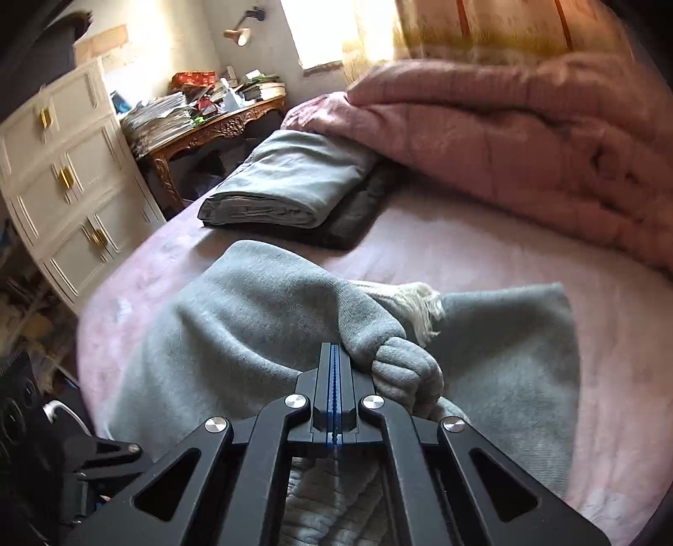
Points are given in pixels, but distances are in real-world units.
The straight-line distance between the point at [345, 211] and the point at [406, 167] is 149 millimeters.
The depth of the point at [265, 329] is 133 millimeters.
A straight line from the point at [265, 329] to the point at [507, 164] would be 334 millimeters long.
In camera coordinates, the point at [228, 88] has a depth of 948 millimeters.
